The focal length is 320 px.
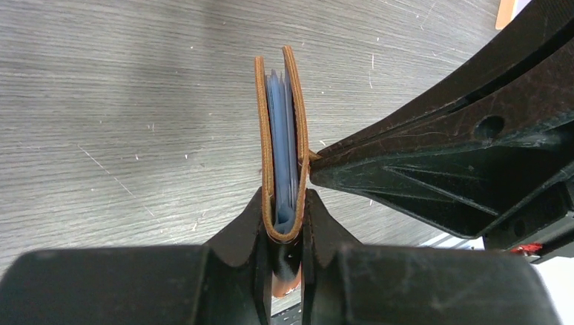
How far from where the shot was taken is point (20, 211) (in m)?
0.182

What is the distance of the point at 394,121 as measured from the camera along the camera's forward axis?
13.1 centimetres

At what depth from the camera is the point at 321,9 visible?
29.4 cm

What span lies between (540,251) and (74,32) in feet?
0.831

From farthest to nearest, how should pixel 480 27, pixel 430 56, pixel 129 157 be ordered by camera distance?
pixel 480 27
pixel 430 56
pixel 129 157

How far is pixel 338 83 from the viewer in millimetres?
326

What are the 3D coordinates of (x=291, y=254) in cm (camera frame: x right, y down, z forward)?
(0.1, 3.1, 10.8)

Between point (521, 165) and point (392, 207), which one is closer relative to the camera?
point (521, 165)

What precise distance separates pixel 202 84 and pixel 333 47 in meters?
0.143

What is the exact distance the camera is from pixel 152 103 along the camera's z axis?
0.708ft

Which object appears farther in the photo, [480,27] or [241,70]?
[480,27]

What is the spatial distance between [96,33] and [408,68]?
34.4cm

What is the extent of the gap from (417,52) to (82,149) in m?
0.386

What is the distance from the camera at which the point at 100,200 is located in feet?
0.679

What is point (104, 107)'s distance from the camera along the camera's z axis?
0.650 feet

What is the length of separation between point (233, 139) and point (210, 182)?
39 mm

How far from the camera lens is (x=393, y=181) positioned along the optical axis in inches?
5.57

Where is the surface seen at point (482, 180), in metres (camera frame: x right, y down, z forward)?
(0.081, 0.007, 0.130)

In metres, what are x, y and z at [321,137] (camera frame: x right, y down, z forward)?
(0.035, -0.025, 0.325)

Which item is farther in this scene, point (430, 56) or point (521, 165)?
point (430, 56)

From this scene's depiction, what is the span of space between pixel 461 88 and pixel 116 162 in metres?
0.200

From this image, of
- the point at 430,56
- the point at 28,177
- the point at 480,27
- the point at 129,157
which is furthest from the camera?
the point at 480,27

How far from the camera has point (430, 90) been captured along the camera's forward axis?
125 mm
